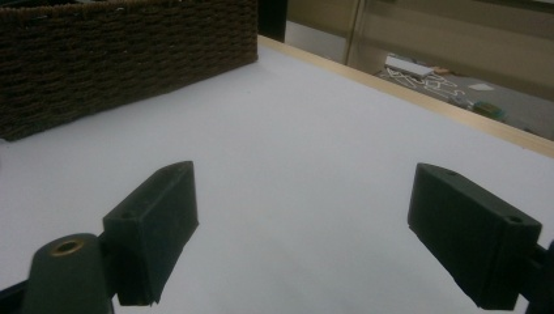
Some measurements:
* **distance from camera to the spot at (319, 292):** 20 cm
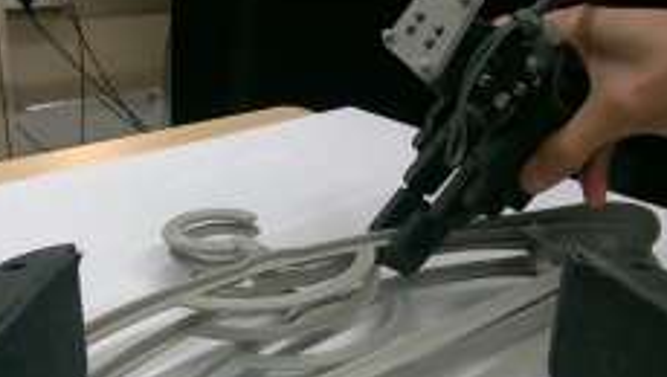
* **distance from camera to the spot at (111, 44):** 177 cm
